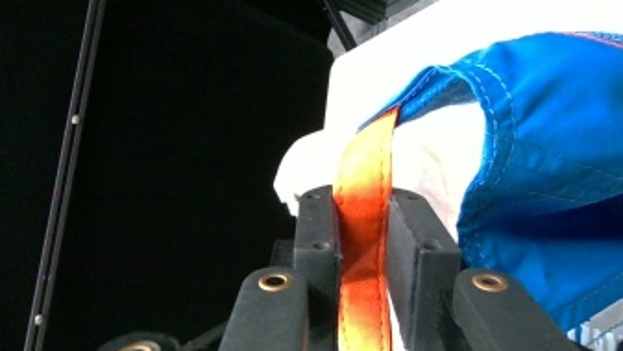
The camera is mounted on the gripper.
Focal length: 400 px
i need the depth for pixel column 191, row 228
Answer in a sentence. It's roughly 1.23m from the lens.
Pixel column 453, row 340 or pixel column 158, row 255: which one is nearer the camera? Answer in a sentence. Pixel column 453, row 340 is in front.
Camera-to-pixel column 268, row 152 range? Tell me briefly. About 1.39m from the camera.
